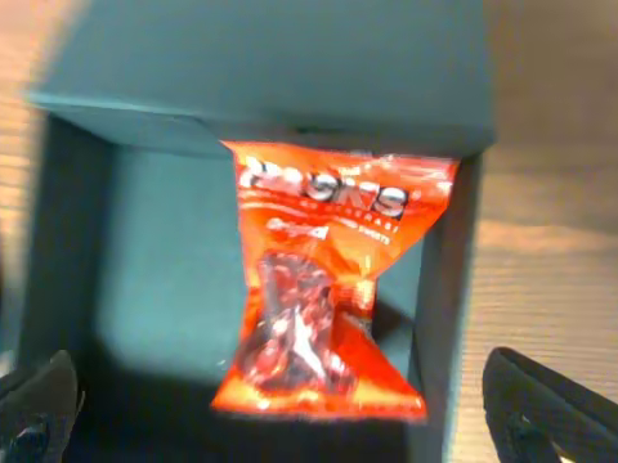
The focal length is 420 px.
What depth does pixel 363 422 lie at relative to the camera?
0.810 feet

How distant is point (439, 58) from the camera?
0.643ft

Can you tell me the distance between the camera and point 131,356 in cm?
25.3

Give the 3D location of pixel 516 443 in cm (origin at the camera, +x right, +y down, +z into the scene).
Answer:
(3.9, 4.0, 8.2)

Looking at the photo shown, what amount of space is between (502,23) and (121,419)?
0.333m

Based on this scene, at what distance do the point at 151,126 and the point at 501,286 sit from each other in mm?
211

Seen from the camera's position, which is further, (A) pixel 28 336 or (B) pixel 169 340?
(B) pixel 169 340

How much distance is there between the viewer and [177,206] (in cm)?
25.4

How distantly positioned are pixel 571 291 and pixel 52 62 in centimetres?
29.9

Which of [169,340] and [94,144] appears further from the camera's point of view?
[169,340]

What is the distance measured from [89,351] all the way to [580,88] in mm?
332

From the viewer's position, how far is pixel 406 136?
0.181 metres

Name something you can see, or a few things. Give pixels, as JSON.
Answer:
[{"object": "packet", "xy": [277, 412]}]

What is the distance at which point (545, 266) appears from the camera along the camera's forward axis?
0.250 metres

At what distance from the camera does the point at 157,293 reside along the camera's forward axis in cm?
25.3

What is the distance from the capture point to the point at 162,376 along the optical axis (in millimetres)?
252

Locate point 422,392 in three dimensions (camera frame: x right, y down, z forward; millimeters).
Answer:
(56, 81, 215)

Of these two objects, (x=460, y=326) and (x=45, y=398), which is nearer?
(x=45, y=398)
